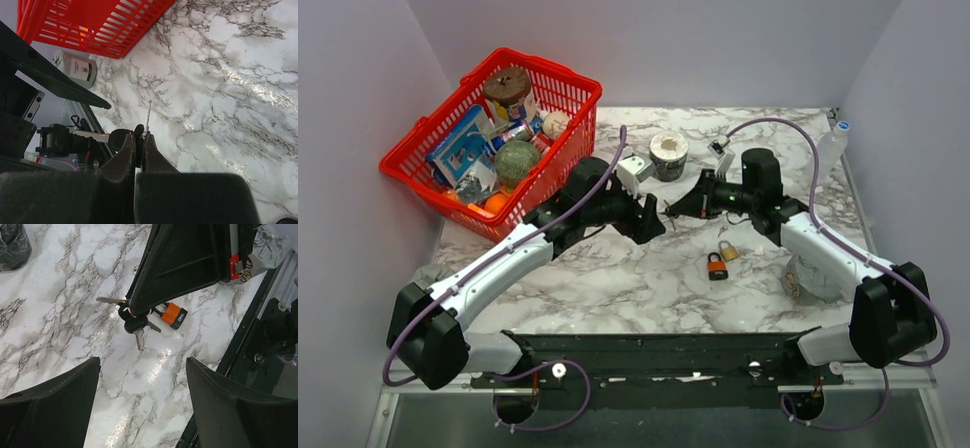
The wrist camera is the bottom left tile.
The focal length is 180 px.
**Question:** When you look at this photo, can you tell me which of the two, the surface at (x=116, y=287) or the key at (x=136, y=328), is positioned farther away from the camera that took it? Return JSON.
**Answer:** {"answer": "surface at (x=116, y=287)"}

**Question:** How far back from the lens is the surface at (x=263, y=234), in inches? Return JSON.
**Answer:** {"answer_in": 14}

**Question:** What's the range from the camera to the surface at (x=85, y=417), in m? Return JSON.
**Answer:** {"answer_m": 0.12}

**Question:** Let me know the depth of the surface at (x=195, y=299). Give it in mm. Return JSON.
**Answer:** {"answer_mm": 422}

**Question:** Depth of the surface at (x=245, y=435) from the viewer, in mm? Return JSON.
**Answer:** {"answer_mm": 61}

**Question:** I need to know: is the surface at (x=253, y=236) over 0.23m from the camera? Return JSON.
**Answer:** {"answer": false}

